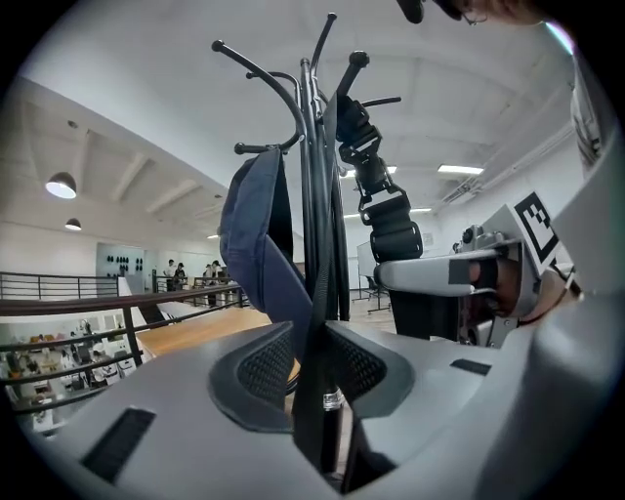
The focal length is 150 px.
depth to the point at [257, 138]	2.19 meters.
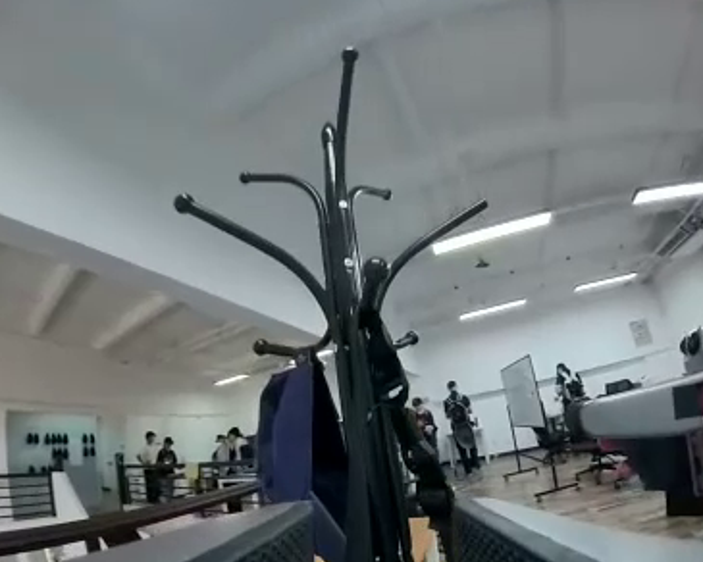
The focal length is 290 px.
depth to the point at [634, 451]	0.11 meters.
